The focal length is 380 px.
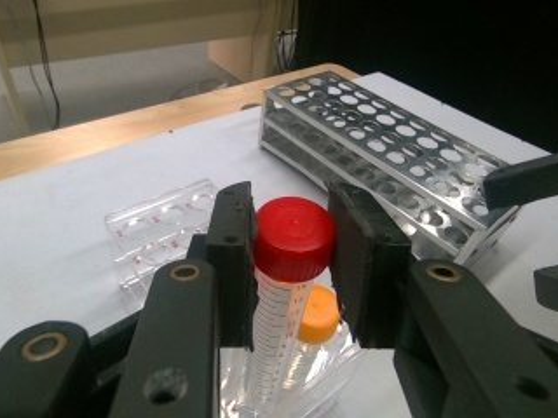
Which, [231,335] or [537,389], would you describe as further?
[231,335]

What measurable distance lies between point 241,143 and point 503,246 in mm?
287

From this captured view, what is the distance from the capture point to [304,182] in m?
0.403

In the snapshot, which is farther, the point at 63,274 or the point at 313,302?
the point at 63,274

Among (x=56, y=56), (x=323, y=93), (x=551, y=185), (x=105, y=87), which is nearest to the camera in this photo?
(x=551, y=185)

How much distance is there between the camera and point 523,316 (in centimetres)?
31.2

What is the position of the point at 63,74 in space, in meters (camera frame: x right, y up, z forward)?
(-1.211, 0.760, 2.031)

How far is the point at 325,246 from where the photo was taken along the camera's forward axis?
0.327 ft

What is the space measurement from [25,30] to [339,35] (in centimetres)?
110.5

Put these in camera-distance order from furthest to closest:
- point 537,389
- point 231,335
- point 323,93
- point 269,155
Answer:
1. point 269,155
2. point 323,93
3. point 231,335
4. point 537,389

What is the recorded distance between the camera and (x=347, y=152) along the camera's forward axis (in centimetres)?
36.0

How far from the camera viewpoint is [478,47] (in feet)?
3.415

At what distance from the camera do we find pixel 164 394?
4.9 cm

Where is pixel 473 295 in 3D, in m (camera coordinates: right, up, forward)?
(0.034, -0.015, 0.069)

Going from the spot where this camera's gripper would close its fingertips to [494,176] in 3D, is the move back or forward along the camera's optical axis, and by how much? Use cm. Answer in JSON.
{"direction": "forward", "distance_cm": 11.1}

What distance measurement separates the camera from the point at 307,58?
151.5 cm

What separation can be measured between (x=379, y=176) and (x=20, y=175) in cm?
33.9

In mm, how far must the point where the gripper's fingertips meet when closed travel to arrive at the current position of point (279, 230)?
11

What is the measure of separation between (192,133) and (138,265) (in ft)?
0.878

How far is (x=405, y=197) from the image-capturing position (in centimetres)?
32.1

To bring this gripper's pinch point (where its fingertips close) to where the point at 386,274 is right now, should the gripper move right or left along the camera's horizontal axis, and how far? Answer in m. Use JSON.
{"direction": "right", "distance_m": 0.021}

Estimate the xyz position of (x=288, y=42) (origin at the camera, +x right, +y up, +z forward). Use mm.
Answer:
(44, 837, 1908)

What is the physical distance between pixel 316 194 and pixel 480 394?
1.124 ft

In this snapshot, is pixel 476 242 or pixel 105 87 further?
pixel 105 87

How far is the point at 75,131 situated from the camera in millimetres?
452

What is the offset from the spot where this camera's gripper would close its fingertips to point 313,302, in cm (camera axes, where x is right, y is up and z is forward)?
(1.1, -3.4, 3.3)

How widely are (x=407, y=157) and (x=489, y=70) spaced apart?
0.899m
